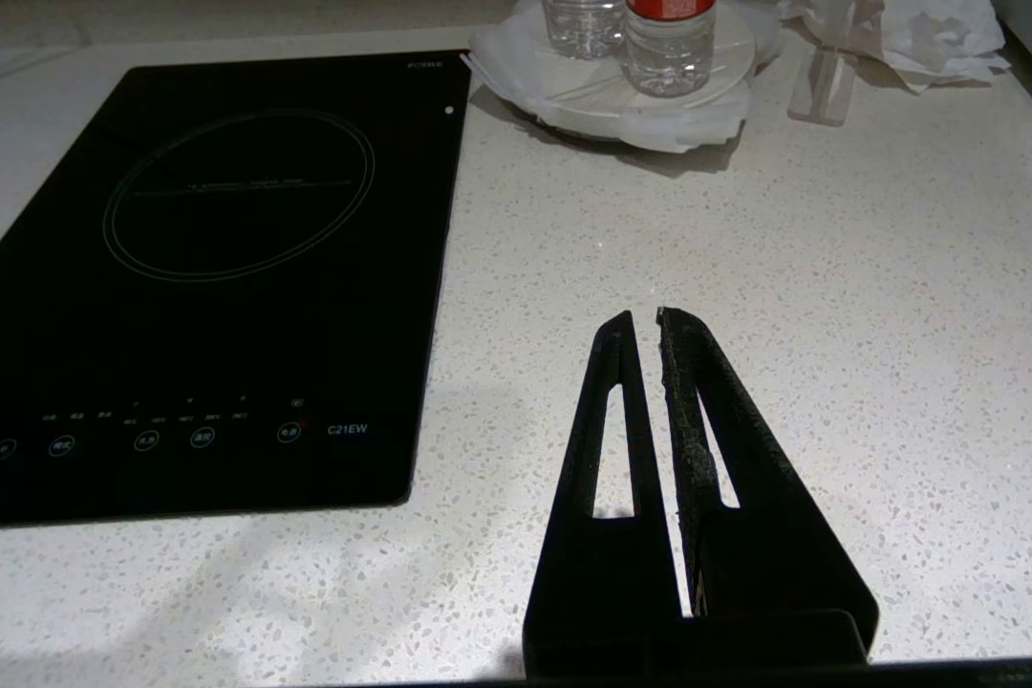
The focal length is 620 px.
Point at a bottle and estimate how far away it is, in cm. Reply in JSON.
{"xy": [662, 41], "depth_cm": 42.7}
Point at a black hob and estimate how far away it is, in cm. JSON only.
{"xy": [220, 249], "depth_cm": 41.4}
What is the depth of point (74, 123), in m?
0.511
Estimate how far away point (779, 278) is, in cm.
39.4
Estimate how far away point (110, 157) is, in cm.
47.8
